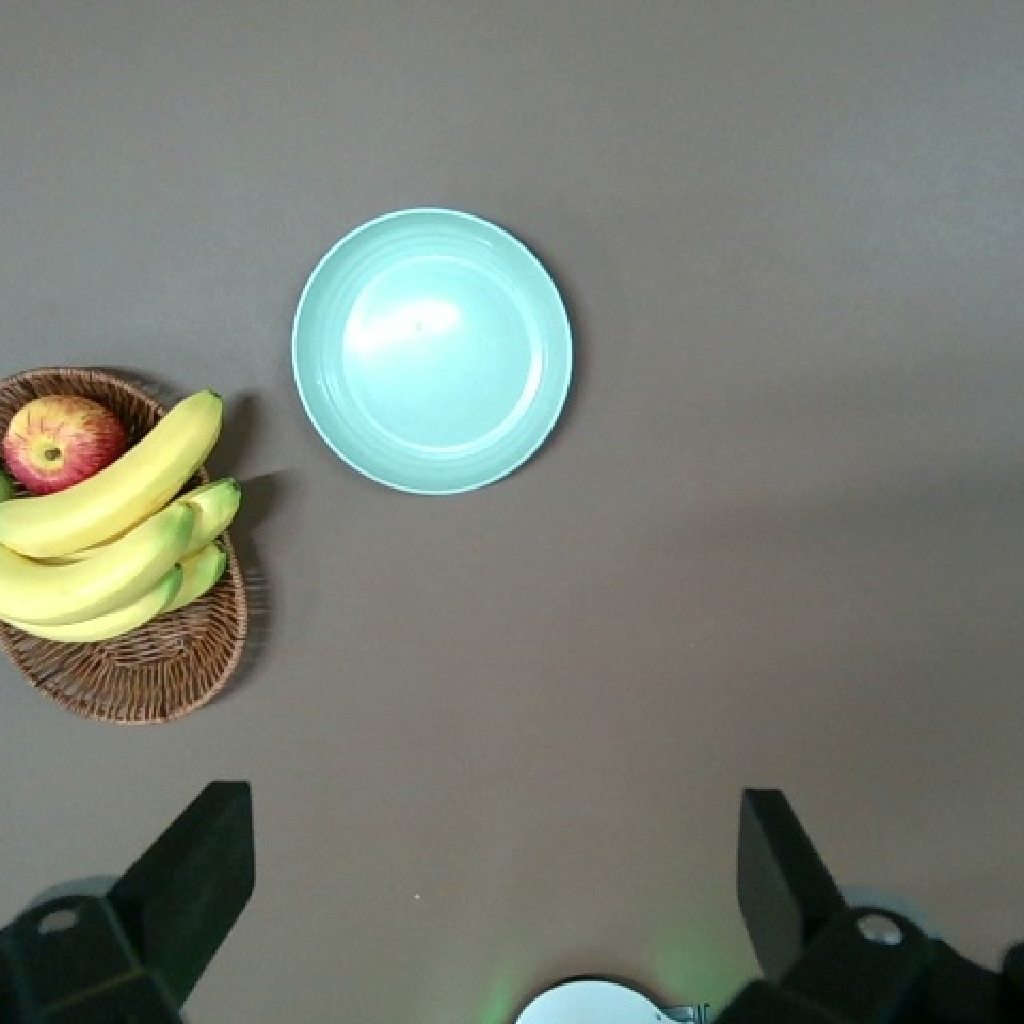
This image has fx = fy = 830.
[request] How wide is the plate at column 429, row 340, so I know how far to open the claw? A rough figure will do.
[reply] 8 in
[request] Compute the norm of the vector from the wicker basket at column 154, row 673 to the plate at column 429, row 340. A rough figure will do.
[reply] 14 in
[request] What depth would a depth sensor at the camera report for the plate at column 429, row 340? A rough figure will do.
[reply] 24 in
